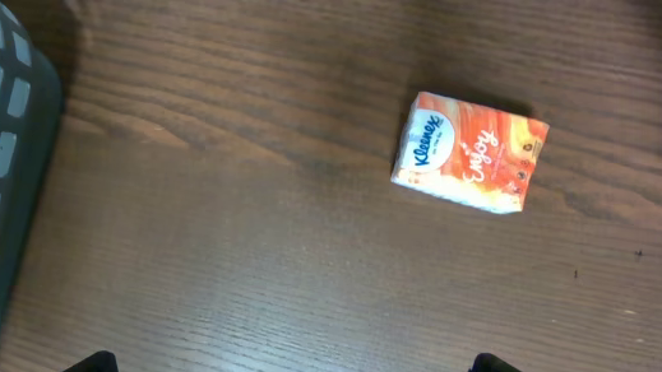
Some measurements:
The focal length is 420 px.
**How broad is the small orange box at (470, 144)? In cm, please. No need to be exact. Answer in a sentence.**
The real width of the small orange box at (470, 144) is roughly 7 cm.

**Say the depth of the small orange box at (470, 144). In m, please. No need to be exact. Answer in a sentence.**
The distance from the camera to the small orange box at (470, 144) is 0.23 m.

